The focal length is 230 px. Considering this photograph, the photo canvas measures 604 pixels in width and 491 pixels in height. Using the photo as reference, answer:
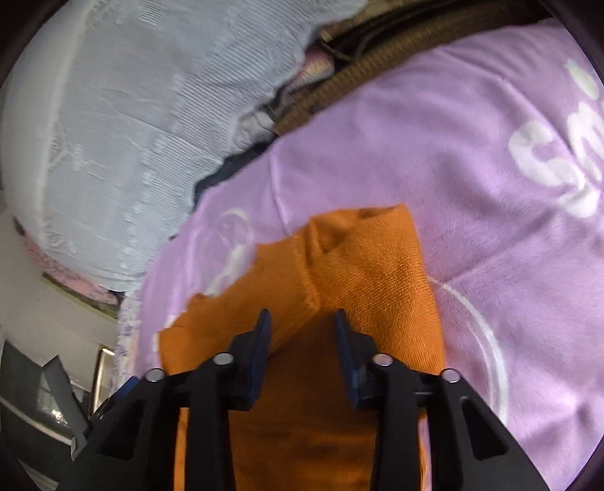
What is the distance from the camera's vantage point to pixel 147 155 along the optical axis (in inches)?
17.34

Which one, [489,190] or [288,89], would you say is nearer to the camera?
[489,190]

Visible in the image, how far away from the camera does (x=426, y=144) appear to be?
4.88 inches

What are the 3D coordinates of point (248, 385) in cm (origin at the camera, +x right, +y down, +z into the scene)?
(-1.8, 4.3, 6.8)

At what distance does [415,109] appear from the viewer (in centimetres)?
13.3

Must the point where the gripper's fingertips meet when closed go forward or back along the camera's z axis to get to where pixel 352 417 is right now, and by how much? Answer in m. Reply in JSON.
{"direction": "back", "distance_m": 0.037}

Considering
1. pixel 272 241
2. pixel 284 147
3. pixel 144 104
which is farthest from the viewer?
pixel 144 104

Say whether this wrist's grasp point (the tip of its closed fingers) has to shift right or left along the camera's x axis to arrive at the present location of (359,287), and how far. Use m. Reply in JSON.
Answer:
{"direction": "right", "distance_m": 0.029}

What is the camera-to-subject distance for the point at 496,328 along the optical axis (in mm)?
75

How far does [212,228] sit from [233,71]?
28.8cm

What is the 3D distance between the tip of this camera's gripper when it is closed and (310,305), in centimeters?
1.0

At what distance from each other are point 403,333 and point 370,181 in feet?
0.342

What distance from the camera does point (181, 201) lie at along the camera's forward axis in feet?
1.826

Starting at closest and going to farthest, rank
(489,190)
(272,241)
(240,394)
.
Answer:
(240,394), (489,190), (272,241)

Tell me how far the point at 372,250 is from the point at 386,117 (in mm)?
112

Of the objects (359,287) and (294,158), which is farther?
(294,158)

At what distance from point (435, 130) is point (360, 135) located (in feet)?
0.213

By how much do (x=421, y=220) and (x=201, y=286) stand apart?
0.293m

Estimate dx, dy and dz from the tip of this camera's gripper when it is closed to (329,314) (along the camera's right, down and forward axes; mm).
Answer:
(13, -3, 0)

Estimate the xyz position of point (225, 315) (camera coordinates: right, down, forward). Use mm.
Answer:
(-74, 56, 203)

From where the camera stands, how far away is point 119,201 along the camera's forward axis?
52.0 cm

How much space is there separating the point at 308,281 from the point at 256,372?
0.078 m

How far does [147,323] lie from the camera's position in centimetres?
40.7

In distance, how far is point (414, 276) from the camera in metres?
0.109

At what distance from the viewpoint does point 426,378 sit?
68 millimetres

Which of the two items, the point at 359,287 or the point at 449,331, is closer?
the point at 449,331

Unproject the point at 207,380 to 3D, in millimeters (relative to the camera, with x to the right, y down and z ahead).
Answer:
(-32, 41, 63)
